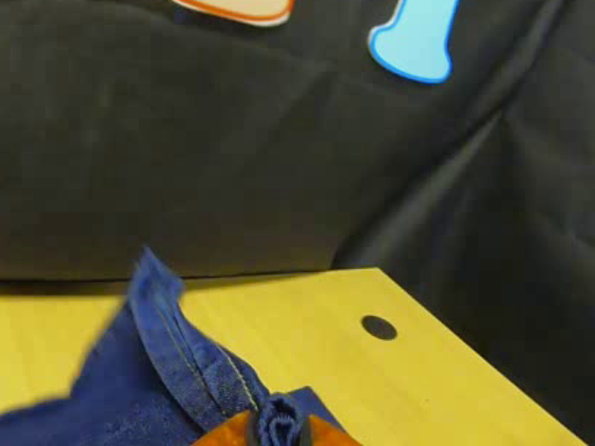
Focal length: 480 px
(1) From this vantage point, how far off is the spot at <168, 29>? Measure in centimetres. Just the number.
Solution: 35.1
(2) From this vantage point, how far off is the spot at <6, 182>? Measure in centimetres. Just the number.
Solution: 34.4
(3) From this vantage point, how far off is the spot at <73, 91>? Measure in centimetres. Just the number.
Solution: 33.5
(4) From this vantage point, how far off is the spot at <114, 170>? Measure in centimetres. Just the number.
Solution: 40.3
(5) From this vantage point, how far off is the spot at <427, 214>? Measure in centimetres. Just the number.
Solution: 85.2
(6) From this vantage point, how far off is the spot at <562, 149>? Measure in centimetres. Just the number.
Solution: 86.0
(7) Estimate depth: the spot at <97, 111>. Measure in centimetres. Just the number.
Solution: 35.8
